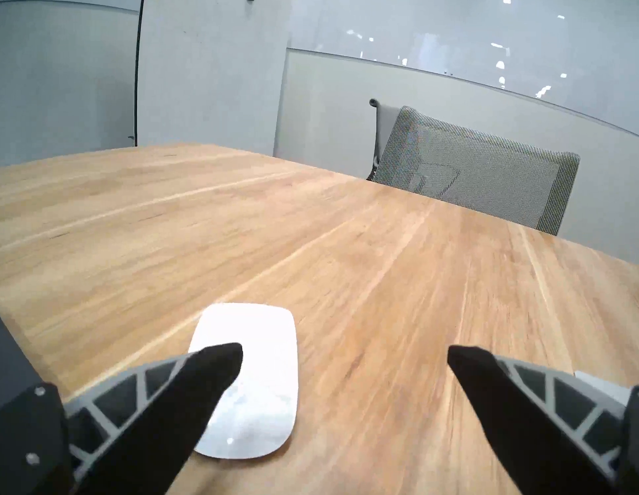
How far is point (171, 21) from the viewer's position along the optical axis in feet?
5.143

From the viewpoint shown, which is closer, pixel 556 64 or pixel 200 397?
pixel 200 397

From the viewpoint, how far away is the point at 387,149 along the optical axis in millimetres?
817

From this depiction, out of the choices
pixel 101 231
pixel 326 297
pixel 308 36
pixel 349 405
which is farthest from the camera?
pixel 308 36

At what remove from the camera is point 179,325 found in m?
0.206

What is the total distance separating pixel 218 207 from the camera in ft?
1.353

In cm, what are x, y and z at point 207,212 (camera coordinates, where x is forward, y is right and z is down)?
(39.0, -13.5, -4.3)

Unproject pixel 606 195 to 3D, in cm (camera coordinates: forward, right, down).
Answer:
(180.4, 189.0, -36.7)

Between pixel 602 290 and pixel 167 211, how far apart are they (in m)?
0.591

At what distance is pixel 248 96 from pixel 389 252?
2276 mm

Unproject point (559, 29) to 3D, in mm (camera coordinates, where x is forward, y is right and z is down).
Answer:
(1669, 1492, -1404)

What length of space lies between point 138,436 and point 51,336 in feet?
0.539

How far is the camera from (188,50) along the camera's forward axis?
1738 mm

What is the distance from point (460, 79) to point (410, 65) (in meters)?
0.367

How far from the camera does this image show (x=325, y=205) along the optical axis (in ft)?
1.635

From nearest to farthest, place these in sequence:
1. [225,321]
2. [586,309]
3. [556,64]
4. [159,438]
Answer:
1. [159,438]
2. [225,321]
3. [586,309]
4. [556,64]

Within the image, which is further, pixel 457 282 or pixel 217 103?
pixel 217 103

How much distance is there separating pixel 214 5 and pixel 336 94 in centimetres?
108.4

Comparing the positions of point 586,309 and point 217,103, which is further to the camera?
point 217,103

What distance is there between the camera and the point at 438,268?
1.162ft

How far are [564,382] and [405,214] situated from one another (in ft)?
1.567

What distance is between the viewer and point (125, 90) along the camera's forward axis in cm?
177.4

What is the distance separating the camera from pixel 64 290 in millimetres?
215
